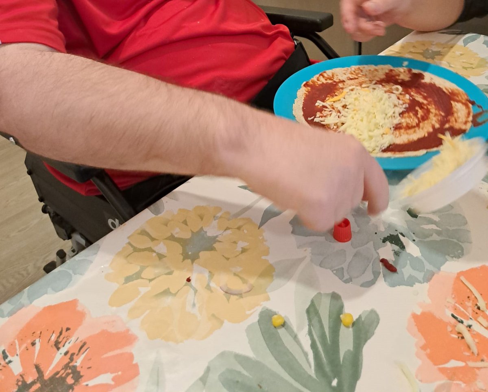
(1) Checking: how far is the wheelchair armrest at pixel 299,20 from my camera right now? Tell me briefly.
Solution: Somewhere near 35.8 inches.
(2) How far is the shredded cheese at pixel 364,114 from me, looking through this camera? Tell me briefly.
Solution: 28.3 inches, roughly.
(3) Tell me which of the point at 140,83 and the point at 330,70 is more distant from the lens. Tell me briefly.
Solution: The point at 330,70.
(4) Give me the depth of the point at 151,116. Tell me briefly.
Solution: Looks like 21.9 inches.
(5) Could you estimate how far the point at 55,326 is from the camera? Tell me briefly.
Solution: Roughly 22.3 inches from the viewpoint.
